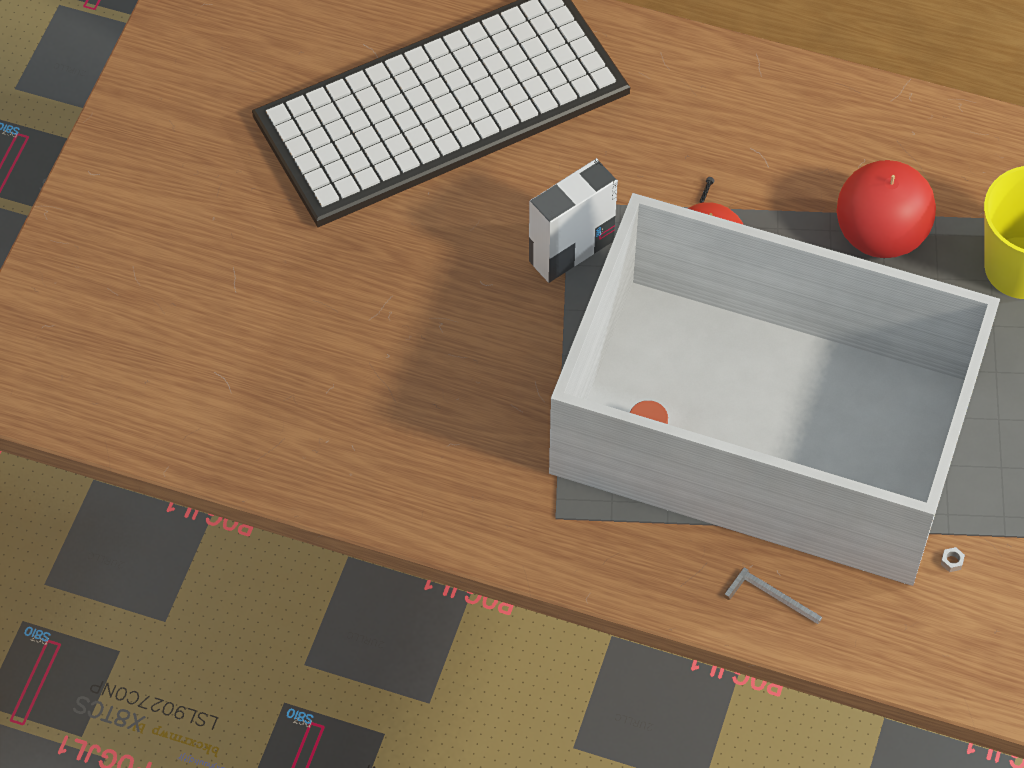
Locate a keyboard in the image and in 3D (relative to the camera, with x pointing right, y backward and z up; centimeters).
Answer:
(438,105), at (-6.3, -228.5, 24.0)

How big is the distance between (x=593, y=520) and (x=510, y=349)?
0.172m

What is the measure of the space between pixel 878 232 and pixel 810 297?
0.088 metres

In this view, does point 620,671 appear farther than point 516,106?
Yes

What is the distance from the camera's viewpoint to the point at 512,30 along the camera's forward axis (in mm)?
2326

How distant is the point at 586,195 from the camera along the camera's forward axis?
2.144m

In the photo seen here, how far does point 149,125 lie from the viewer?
7.529 ft

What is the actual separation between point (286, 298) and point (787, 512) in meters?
0.465

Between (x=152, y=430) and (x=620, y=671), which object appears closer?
(x=152, y=430)

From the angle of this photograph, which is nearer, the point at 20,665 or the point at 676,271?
the point at 676,271

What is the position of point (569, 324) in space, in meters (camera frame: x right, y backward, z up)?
(0.047, -2.190, 0.049)

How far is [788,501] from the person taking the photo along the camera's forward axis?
6.639 ft

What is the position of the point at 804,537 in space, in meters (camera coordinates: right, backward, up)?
(0.227, -2.063, -0.119)

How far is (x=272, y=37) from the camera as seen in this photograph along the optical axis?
92.25 inches

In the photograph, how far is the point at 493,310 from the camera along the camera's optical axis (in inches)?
86.59

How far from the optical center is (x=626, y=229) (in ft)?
6.867

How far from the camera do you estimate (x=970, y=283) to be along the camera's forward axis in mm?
2210

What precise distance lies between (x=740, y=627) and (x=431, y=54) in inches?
23.43

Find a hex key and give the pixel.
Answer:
(770, 591)
